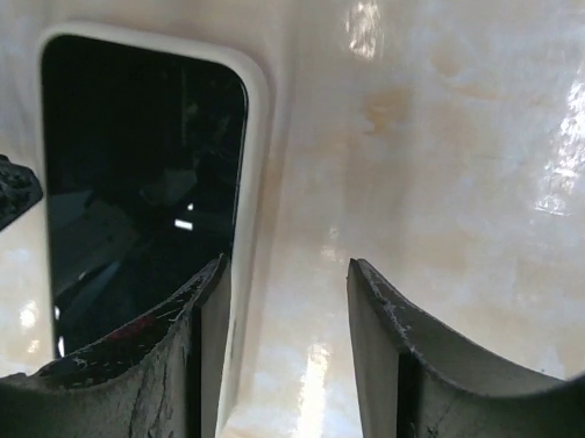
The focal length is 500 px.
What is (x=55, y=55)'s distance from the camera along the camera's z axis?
15.5cm

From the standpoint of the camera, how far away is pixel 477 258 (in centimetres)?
15.7

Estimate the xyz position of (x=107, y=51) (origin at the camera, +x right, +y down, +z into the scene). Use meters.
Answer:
(-0.056, -0.051, 0.151)

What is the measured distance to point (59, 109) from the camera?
0.534 ft

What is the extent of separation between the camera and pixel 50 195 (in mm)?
179

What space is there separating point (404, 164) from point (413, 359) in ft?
0.276

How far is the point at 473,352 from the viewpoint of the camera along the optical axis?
0.268ft

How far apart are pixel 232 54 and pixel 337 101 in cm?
3.4

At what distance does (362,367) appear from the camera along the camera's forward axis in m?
0.115

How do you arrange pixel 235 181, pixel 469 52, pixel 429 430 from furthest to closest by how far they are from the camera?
pixel 235 181, pixel 469 52, pixel 429 430

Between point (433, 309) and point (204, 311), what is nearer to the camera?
point (204, 311)

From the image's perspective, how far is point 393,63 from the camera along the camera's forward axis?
0.460 ft

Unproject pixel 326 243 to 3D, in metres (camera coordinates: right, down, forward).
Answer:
(0.011, 0.008, 0.168)

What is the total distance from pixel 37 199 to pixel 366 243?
11.0 cm

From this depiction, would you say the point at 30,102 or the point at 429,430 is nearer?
the point at 429,430

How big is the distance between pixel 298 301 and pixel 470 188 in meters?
0.071

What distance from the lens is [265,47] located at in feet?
0.483

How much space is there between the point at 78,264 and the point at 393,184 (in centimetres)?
11.9

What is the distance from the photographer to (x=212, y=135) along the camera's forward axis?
0.504ft

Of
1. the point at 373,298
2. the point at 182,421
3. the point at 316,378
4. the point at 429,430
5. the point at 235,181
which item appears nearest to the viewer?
the point at 429,430

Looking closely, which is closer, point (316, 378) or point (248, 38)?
point (248, 38)

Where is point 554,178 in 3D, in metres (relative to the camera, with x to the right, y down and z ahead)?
(0.075, -0.012, 0.142)
